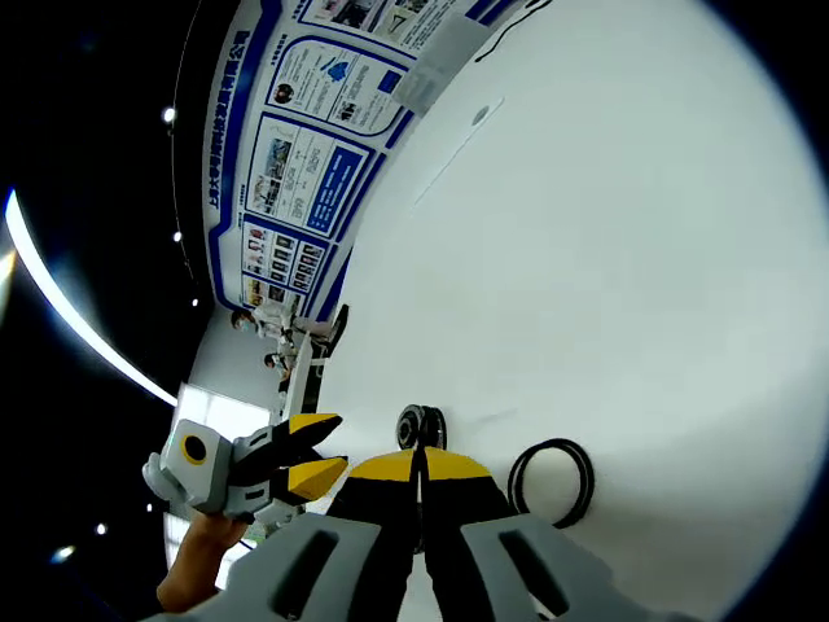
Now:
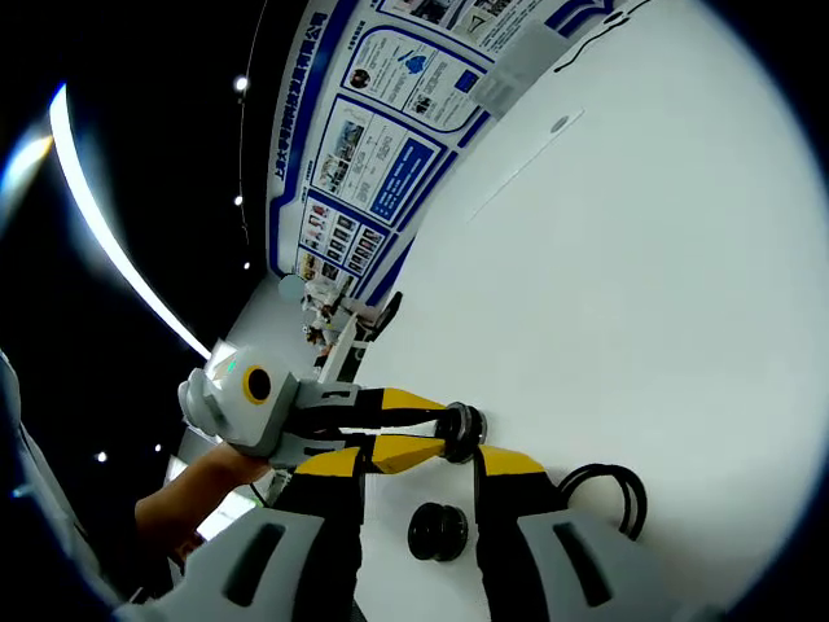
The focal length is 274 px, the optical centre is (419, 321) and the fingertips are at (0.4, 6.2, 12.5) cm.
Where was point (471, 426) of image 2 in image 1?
[427, 424]
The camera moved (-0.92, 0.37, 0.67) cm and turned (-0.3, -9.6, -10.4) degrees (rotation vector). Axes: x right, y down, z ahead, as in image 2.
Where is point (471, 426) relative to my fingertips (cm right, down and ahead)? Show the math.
Match in image 1: (427, 424)
Lens distortion: too large to triangulate
Estimated depth ≈ 16.5 cm
Right of the camera ≈ 3.3 cm
Down from the camera ≈ 6.8 cm
From the fingertips = (right, down, depth) - fingertips = (3.3, 6.8, 16.5) - (0.4, 6.2, 12.5) = (2.9, 0.6, 4.0) cm
Is that point where the fingertips would close? no
